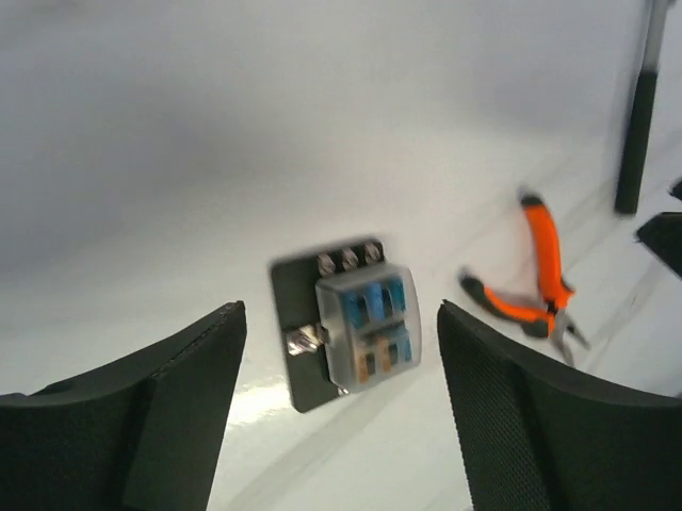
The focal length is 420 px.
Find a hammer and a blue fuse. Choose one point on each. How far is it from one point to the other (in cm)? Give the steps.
Hammer: at (635, 144), depth ≈ 37.5 cm
Blue fuse: at (375, 297), depth ≈ 22.2 cm
Offset in the image plane ≈ 27.9 cm
Depth offset = 37.5 − 22.2 = 15.3 cm
Distance = √(offset in the image plane² + depth offset²) = √(27.9² + 15.3²) = 31.8 cm
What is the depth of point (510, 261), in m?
0.317
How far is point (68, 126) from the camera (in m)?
0.168
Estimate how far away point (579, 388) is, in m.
0.073
